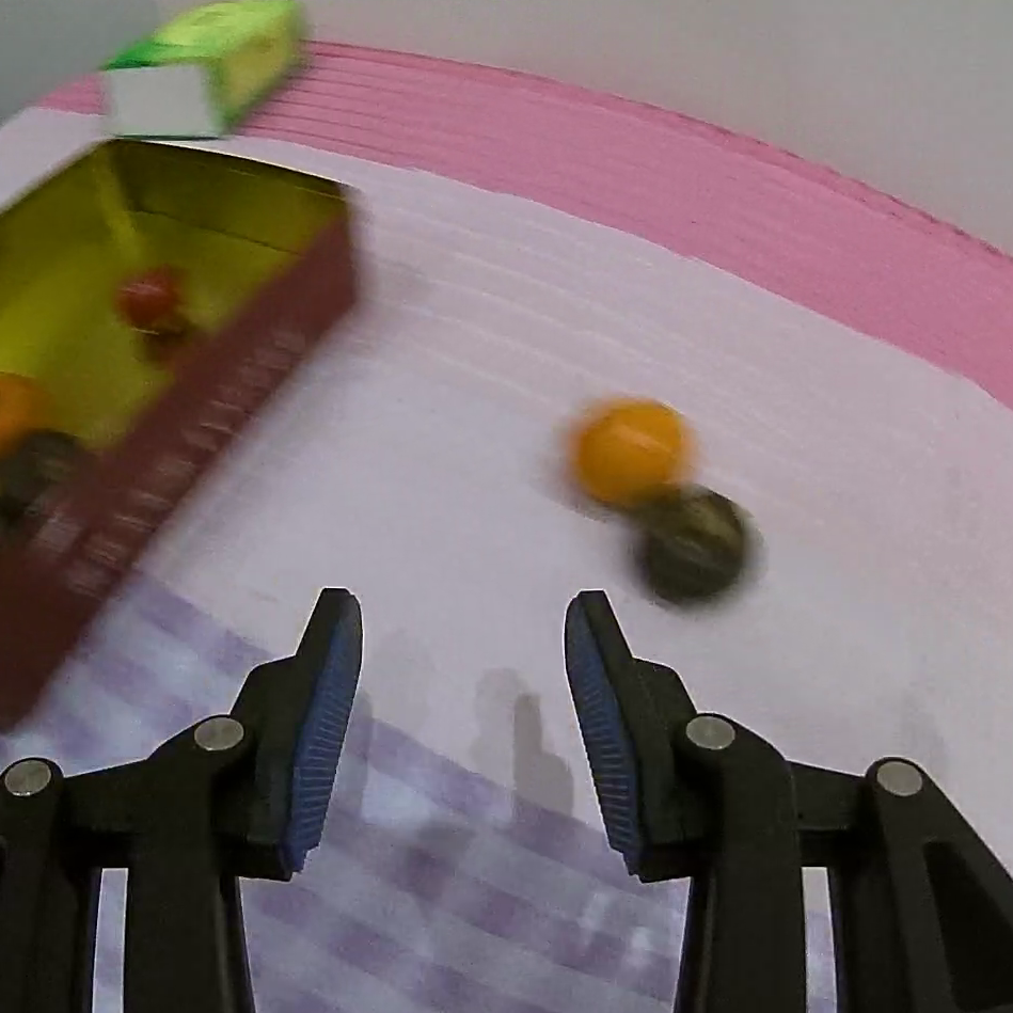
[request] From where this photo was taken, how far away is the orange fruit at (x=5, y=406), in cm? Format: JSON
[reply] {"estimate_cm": 19.9}
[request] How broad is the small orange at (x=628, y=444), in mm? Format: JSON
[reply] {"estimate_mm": 37}
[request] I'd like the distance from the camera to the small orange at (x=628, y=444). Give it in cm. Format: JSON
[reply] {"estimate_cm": 19.6}
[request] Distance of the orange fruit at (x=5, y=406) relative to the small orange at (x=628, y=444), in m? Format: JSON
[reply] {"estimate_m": 0.219}
